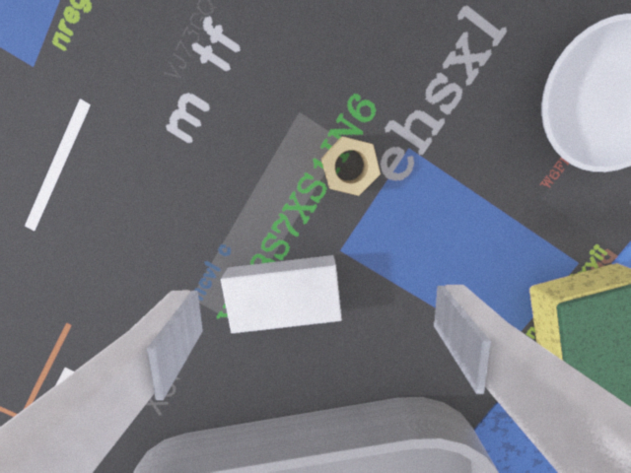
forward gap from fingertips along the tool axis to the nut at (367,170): 0.097 m
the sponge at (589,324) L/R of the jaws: right
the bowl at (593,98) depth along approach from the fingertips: 0.114 m
